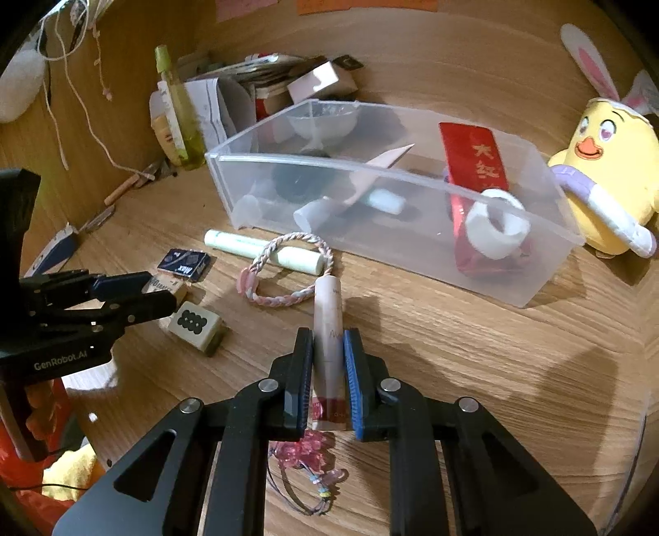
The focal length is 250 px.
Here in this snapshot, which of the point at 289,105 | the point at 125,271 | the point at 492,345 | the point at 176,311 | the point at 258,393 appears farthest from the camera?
the point at 289,105

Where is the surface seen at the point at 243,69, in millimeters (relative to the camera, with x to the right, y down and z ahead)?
(-101, -253, 228)

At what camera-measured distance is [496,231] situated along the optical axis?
11.2cm

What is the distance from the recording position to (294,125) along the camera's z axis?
0.242 metres

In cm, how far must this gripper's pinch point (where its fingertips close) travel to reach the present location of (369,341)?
2.9

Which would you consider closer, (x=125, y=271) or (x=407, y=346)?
(x=407, y=346)

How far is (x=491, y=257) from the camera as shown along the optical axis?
0.418 ft

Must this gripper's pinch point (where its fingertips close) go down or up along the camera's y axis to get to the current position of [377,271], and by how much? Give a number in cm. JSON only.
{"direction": "up", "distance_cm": 3.8}

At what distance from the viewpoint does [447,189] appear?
11.1 cm

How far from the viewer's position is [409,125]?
0.731 feet

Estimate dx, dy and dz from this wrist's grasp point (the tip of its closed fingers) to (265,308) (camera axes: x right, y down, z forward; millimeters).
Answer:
(-40, -13, 36)

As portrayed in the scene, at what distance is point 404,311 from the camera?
0.505ft

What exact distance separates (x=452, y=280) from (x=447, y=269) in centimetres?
1.2

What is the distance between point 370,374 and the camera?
0.280ft

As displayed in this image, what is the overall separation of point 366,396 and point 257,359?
8.7 cm

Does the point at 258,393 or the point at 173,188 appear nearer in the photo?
the point at 258,393

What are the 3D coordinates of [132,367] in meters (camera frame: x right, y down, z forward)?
(-0.141, 0.069, 0.138)

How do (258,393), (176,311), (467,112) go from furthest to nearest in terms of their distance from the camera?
(467,112), (176,311), (258,393)

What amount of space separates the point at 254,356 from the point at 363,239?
0.340ft

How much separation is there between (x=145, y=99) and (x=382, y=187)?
0.495m

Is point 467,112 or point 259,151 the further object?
point 467,112

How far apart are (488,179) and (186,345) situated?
256 millimetres

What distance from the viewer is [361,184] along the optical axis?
135mm

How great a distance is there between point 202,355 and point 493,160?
264mm

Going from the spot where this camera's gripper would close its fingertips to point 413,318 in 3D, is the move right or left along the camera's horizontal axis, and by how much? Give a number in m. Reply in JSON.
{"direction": "right", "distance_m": 0.054}

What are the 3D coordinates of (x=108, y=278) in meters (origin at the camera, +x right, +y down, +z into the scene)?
(-0.168, 0.003, 0.145)

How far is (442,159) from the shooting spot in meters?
0.235
